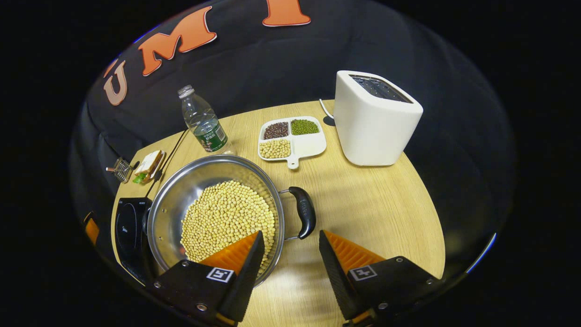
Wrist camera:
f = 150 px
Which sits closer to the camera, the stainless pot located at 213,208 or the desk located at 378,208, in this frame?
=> desk
